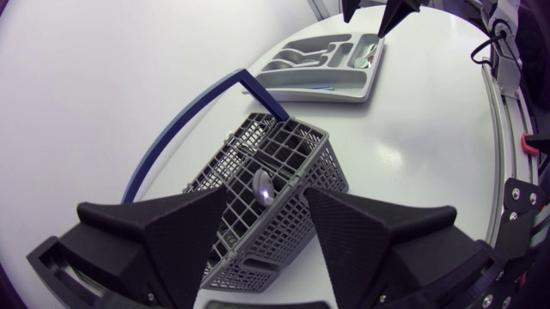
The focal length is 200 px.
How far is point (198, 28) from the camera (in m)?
0.685
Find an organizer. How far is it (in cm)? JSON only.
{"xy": [310, 74], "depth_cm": 45.4}
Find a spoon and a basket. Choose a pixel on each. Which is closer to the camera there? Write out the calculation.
Spoon: pixel (262, 184), depth ≈ 16.3 cm
Basket: pixel (264, 234), depth ≈ 18.3 cm
Compare the depths: 16.3 < 18.3
Closer: spoon
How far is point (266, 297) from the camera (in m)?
0.210
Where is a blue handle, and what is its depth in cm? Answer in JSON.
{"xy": [241, 76], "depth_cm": 19.5}
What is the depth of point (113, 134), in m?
0.548
